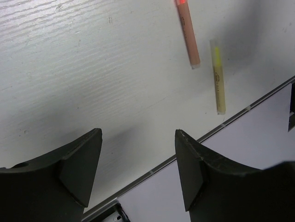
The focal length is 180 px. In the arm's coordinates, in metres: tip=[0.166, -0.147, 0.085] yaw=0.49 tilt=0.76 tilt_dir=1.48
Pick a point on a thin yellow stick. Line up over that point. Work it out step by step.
Thin yellow stick: pixel (217, 76)
Where the gripper would land: (110, 111)
Offset right in the picture ≈ 0.164 m
Offset up in the picture ≈ 0.035 m
Picture right, in the arm's axes = (cos(yaw), sin(yaw)) = (cos(0.49), sin(0.49)) = (0.882, 0.471)
Picture up, in the arm's axes = (-sin(yaw), cos(yaw)) = (-0.471, 0.882)
Move = offset right × picture right + offset up × picture up = 0.164 × (0.882, 0.471) + 0.035 × (-0.471, 0.882) = (0.128, 0.108) m
New position = tip + move = (0.166, -0.147) + (0.128, 0.108) = (0.294, -0.039) m
Length of the move = √(0.128² + 0.108²) = 0.167 m
Lined up already (within 0.02 m)? 0.167 ≥ 0.02, so no
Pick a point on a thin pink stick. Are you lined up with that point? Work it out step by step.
Thin pink stick: pixel (188, 35)
Where the gripper would land: (110, 111)
Offset right in the picture ≈ 0.102 m
Offset up in the picture ≈ 0.089 m
Picture right, in the arm's axes = (cos(yaw), sin(yaw)) = (cos(0.49), sin(0.49)) = (0.882, 0.471)
Picture up, in the arm's axes = (-sin(yaw), cos(yaw)) = (-0.471, 0.882)
Move = offset right × picture right + offset up × picture up = 0.102 × (0.882, 0.471) + 0.089 × (-0.471, 0.882) = (0.048, 0.127) m
New position = tip + move = (0.166, -0.147) + (0.048, 0.127) = (0.214, -0.020) m
Length of the move = √(0.048² + 0.127²) = 0.136 m
Lined up (within 0.02 m)? 0.136 ≥ 0.02, so no
